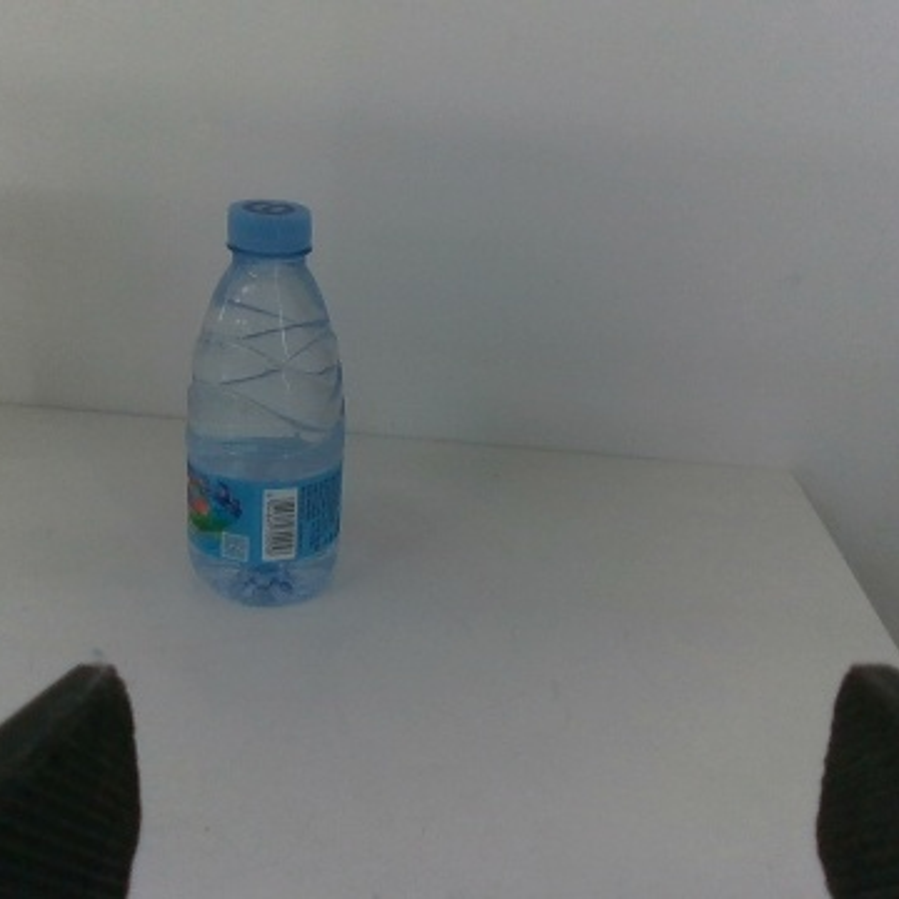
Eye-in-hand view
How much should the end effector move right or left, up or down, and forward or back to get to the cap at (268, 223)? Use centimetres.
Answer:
6.6 centimetres left, then 0.3 centimetres up, then 32.6 centimetres forward
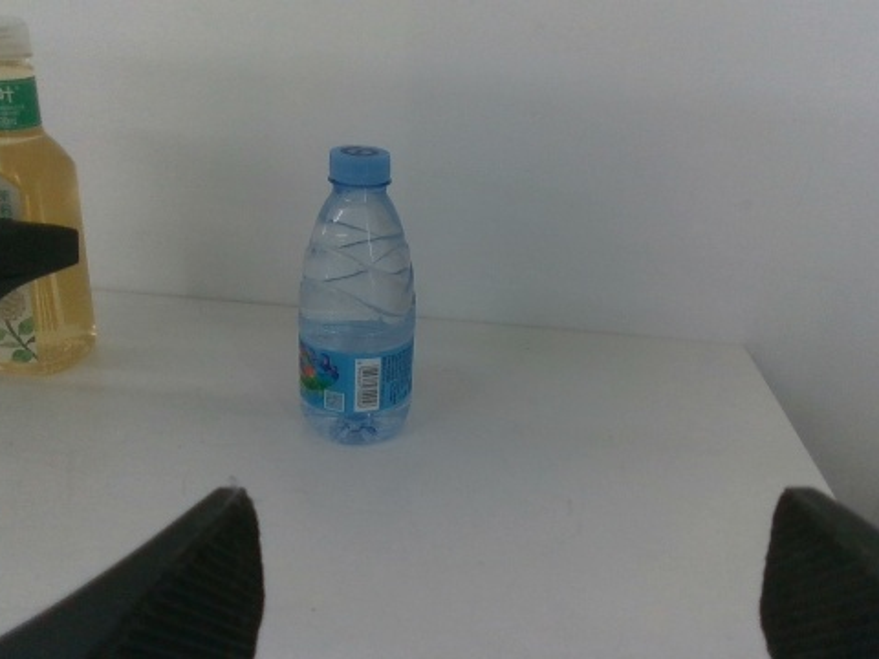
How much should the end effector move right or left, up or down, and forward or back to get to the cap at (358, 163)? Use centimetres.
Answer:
6.5 centimetres left, then 0.3 centimetres up, then 32.5 centimetres forward
